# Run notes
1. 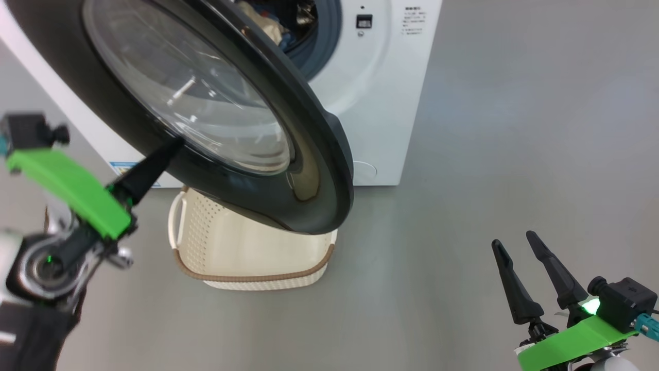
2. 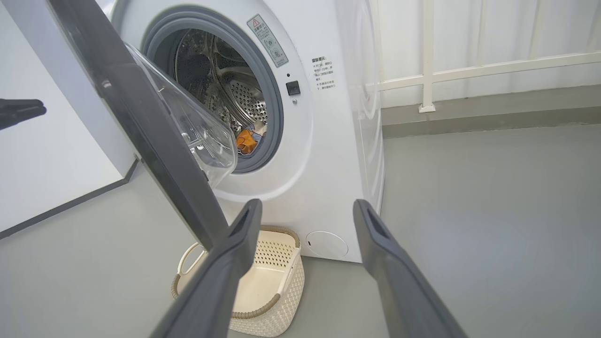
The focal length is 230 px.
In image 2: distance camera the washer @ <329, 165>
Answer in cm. 40.0
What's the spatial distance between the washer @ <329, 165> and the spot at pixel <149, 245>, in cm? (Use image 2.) 82.0
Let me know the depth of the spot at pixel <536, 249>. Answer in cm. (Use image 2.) 44.6
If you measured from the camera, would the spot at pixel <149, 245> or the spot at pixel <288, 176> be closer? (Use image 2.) spot at pixel <288, 176>
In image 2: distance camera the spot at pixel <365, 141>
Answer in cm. 44.7
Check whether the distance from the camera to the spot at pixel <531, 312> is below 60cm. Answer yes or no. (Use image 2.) Yes
